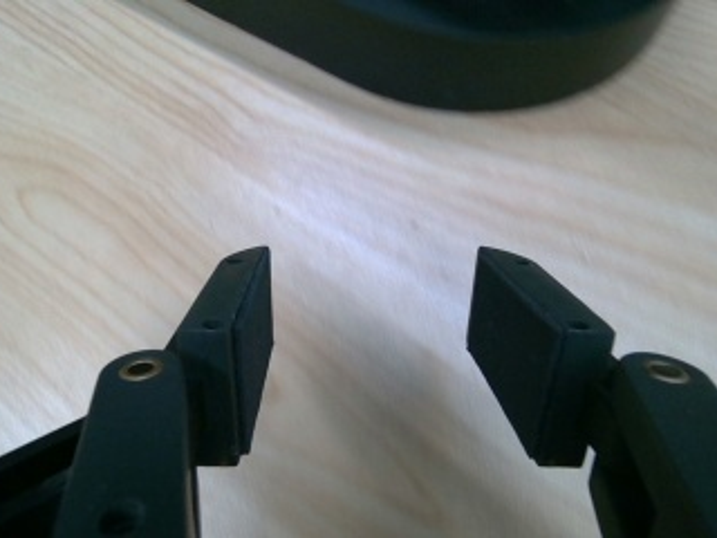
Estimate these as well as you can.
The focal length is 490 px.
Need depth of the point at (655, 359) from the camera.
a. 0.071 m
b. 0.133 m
a
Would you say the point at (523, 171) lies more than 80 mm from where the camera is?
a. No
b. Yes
b
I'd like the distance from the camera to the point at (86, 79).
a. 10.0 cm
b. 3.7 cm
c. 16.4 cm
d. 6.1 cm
c
